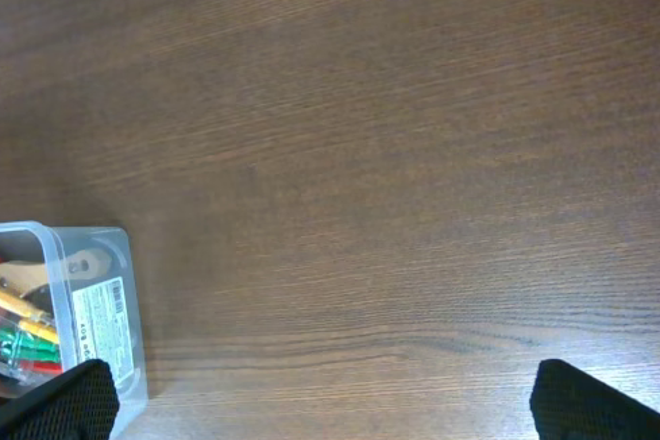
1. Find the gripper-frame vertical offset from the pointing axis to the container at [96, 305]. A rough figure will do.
The gripper's vertical error to the container at [96, 305], expressed in its own frame, is 12 centimetres down.
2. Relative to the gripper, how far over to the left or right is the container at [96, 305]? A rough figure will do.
Seen from the wrist camera, the container at [96, 305] is offset from the fingertips by 16 centimetres to the left.
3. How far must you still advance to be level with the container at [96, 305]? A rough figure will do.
The forward distance from the fingertips along the gripper's pointing direction to the container at [96, 305] is 19 centimetres.
